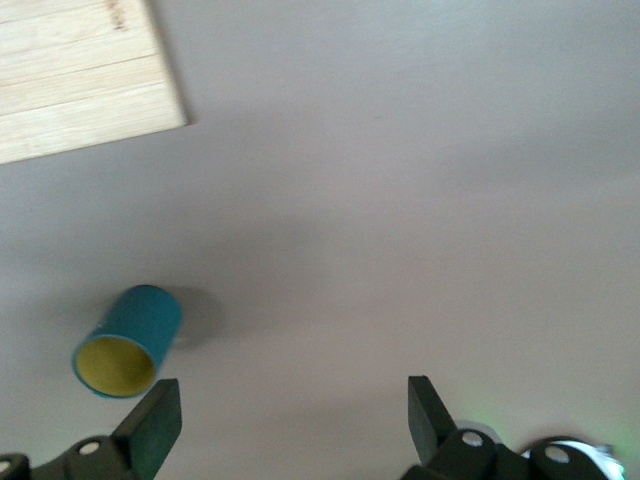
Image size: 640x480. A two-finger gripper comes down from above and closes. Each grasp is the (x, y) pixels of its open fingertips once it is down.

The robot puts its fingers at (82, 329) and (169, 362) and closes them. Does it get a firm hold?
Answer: Yes

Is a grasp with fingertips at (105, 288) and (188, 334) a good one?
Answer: No

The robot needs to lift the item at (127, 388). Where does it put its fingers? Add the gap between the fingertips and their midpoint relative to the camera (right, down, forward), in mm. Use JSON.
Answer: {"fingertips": [[82, 328], [166, 367]], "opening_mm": 90, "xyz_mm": [-199, 108, 389]}

